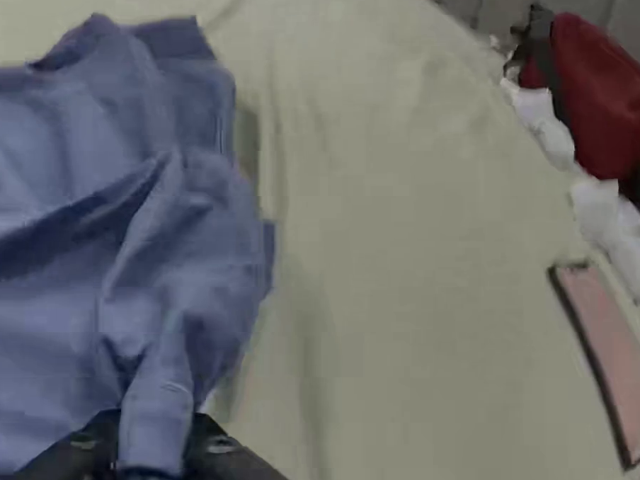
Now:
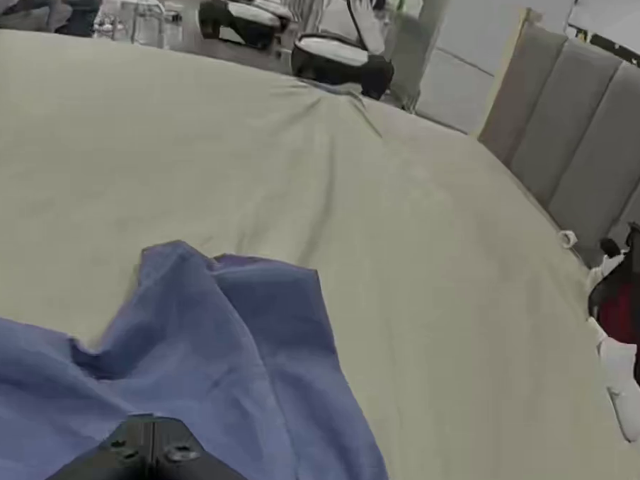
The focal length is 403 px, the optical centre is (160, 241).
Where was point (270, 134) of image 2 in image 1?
out of view
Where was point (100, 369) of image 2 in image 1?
[43, 71]
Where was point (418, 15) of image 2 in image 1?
out of view
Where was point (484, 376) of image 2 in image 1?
[363, 87]
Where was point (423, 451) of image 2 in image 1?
[292, 109]
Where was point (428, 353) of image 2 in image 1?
[304, 70]
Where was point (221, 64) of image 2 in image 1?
out of view
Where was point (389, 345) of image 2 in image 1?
[266, 64]
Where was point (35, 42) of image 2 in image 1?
out of view
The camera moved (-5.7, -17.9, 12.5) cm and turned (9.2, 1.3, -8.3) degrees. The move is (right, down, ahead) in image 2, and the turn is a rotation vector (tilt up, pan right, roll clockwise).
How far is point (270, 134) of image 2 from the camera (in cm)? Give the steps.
In image 1: out of view, so can't triangulate
Depth ≈ 53.4 cm
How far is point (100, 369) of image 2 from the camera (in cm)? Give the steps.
In image 1: (43, 71)
Lens distortion: too large to triangulate
Depth ≈ 21.4 cm
